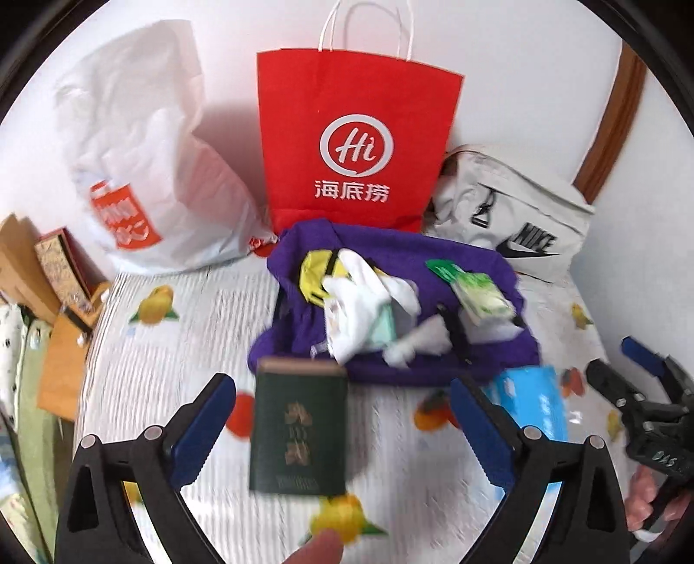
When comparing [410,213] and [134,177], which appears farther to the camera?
[410,213]

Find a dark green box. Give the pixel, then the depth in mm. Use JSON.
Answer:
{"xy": [299, 427], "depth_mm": 192}

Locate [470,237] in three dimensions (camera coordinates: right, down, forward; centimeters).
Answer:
(20.4, -10.1, 37.9)

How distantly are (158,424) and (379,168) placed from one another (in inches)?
15.76

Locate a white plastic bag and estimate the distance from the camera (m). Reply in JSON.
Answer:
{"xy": [143, 173], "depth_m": 0.180}

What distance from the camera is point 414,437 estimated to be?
0.824 feet

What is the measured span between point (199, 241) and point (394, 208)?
261 mm

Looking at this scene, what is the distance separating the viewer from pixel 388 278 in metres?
0.280

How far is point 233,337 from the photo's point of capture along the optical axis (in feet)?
0.970

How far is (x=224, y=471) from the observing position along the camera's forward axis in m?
0.209

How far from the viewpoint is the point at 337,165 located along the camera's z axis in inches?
11.65

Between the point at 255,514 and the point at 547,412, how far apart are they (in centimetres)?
32.3

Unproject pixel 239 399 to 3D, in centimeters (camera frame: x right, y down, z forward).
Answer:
(-10.9, 10.5, 25.5)

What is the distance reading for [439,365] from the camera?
0.966ft

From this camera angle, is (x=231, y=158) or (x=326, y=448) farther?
(x=231, y=158)

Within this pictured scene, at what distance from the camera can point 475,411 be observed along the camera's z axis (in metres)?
0.084

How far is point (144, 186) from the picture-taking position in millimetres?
189

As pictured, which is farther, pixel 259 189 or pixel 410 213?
pixel 259 189

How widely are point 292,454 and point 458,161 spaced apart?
1.412ft

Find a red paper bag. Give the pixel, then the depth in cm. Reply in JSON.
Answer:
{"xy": [356, 143], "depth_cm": 27.1}
